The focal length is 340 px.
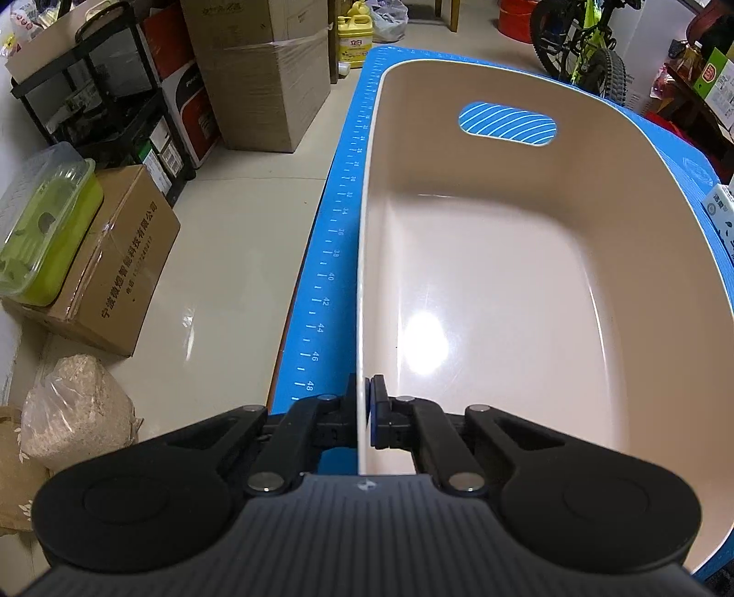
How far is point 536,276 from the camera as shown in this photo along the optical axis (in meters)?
0.250

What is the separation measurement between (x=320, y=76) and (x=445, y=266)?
3.335ft

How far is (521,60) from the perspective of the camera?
133.0 centimetres

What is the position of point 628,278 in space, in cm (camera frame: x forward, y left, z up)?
(20.7, -20.0, 1.8)

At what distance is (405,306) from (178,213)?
0.883 meters

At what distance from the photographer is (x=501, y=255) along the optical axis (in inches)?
10.14

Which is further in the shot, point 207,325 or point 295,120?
point 295,120

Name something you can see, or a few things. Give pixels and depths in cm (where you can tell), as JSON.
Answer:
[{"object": "empty beige plastic bin", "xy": [504, 285], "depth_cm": 24.6}, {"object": "green lidded container", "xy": [46, 229]}]

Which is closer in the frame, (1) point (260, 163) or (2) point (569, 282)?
(2) point (569, 282)

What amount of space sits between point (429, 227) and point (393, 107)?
0.100 m

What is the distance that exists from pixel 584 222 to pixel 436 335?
177 millimetres

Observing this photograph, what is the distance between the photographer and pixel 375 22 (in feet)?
4.005

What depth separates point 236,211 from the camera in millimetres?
850

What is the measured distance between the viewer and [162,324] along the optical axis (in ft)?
2.324

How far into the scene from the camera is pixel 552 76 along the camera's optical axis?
4.094ft

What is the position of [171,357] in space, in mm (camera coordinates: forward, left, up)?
(676, 448, -125)

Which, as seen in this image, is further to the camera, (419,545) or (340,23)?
(340,23)

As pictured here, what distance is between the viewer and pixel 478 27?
1.521 meters
